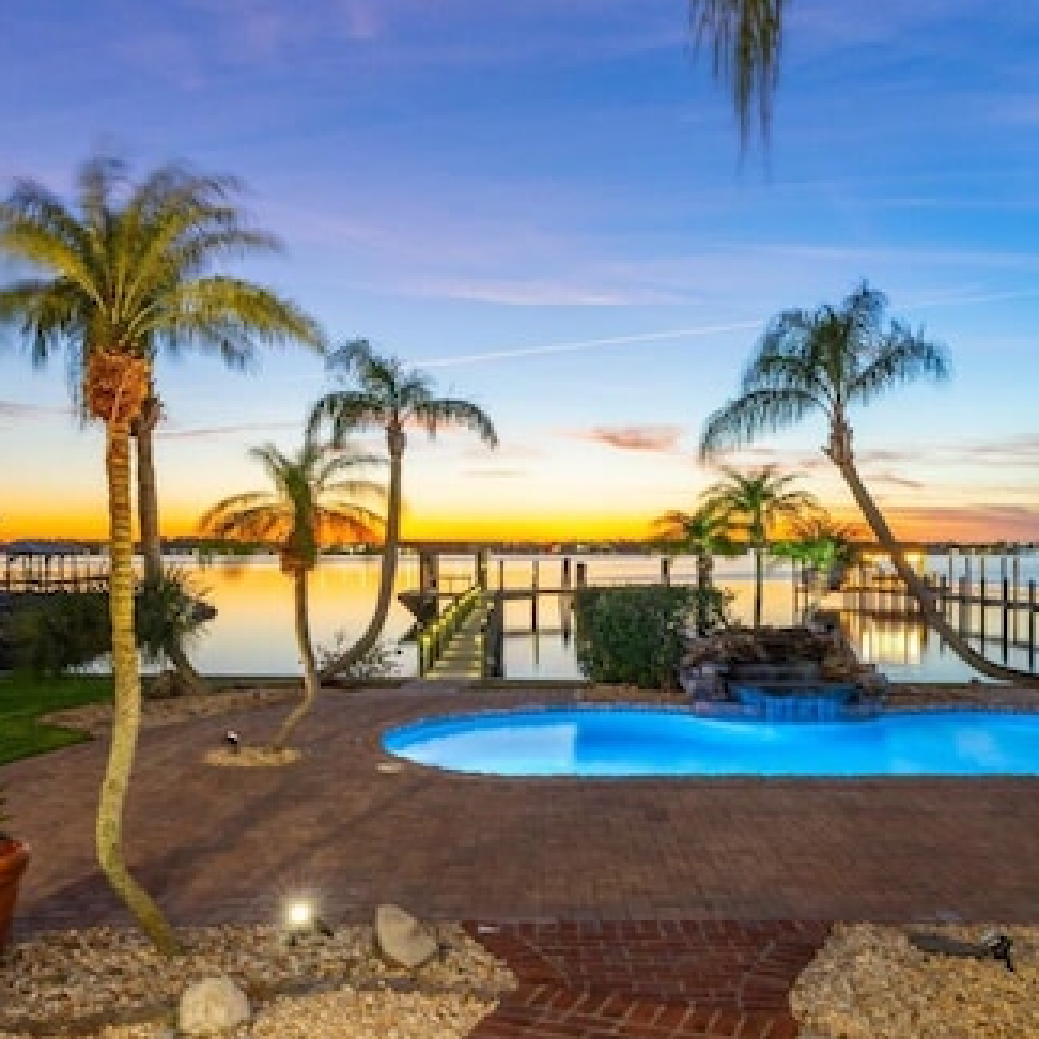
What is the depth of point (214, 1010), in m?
4.121
